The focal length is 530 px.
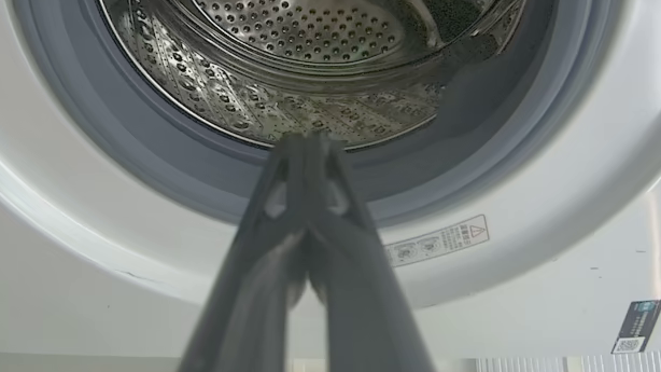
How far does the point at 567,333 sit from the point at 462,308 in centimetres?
9.0

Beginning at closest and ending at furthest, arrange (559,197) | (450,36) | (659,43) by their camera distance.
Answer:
1. (659,43)
2. (559,197)
3. (450,36)

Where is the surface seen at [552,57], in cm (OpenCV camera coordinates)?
(13.0, -7.5, 30.9)

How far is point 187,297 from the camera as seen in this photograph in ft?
1.449

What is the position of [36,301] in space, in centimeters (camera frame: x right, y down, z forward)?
(-25.0, 9.8, 45.7)

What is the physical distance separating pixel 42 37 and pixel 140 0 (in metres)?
0.374

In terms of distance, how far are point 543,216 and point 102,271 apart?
33.4 cm

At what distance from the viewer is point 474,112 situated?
379 mm

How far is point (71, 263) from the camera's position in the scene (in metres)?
0.421

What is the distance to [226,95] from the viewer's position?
0.692 meters

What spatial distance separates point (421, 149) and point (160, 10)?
442 mm

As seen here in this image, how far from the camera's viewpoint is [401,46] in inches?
28.89

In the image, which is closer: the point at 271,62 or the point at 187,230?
the point at 187,230

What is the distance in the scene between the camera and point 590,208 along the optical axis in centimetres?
37.2

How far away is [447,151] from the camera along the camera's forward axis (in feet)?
1.264

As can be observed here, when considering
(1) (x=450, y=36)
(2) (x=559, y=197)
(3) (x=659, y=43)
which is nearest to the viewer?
(3) (x=659, y=43)

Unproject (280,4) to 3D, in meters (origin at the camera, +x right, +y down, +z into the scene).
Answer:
(-0.068, -0.242, 0.691)

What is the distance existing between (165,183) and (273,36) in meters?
0.383

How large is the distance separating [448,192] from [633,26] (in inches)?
6.09

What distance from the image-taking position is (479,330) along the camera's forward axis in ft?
1.462

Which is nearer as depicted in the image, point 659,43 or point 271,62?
point 659,43

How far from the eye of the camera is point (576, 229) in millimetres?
381
